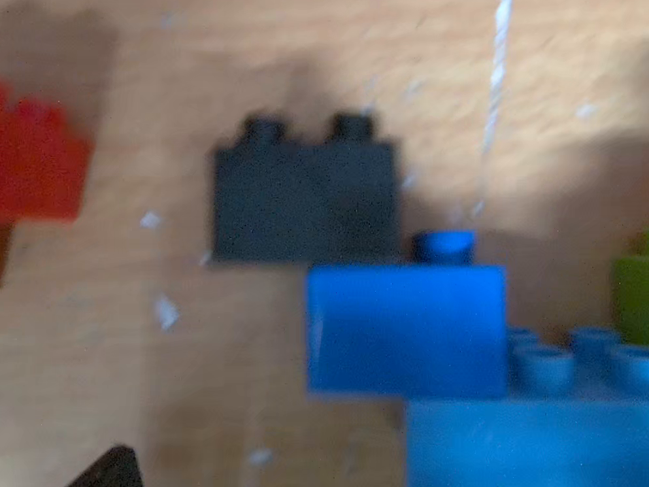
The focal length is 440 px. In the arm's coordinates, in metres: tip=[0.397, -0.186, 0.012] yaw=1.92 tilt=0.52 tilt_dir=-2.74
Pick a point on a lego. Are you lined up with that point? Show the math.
Lego: at (609, 450)
Going straight down, the gripper lands at: (343, 457)
Error right in the image ≈ 0.041 m
Error up in the image ≈ 0.016 m
Image right, in the arm's axes = (cos(yaw), sin(yaw)) = (cos(1.92), sin(1.92)) = (-0.342, 0.940)
Image up, in the arm's axes = (-sin(yaw), cos(yaw)) = (-0.940, -0.342)
Move = error right * image right + error up * image up = 0.041 * (-0.342, 0.940) + 0.016 * (-0.940, -0.342) = (-0.029, 0.033) m
Target = tip + move = (0.397, -0.186) + (-0.029, 0.033) = (0.368, -0.153) m
Length of the move = sqrt((-0.029)^2 + 0.033^2) = 0.044 m
Lined up (within 0.02 m)? 0.044 >= 0.02, so no
